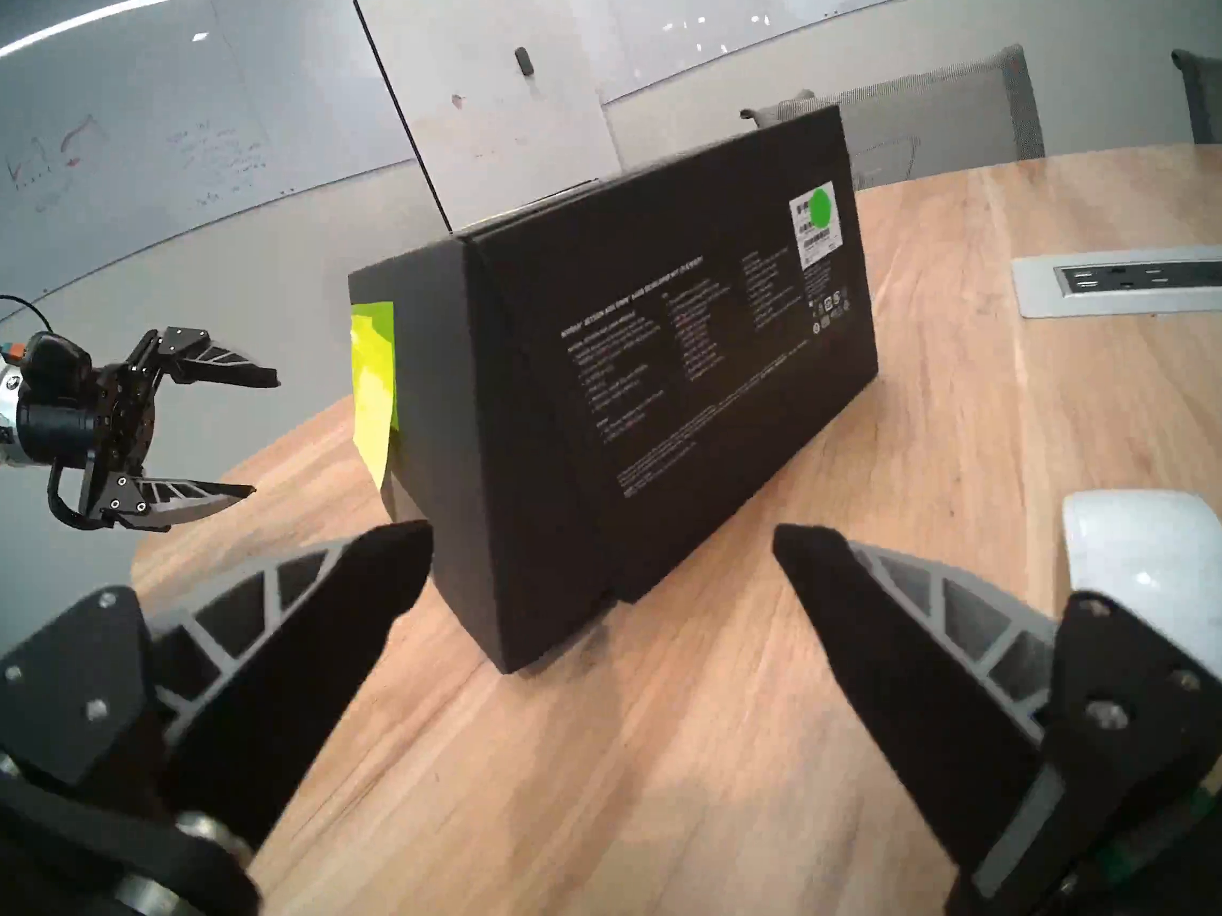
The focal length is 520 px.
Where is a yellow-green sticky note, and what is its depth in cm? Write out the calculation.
Pixel: (367, 363)
Edges: (372, 303), (376, 486)
Span in the image = √((376 − 372)² + (486 − 303)²) = 183 px
True span ≈ 9.7 cm
Distance from the camera = focal length × true span ÷ span in the image = 520 × 9.7 ÷ 183 = 27.6 cm
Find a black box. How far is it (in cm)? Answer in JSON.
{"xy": [619, 353], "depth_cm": 18.7}
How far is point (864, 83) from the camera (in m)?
2.133
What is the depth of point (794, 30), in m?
2.174
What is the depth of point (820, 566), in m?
0.086
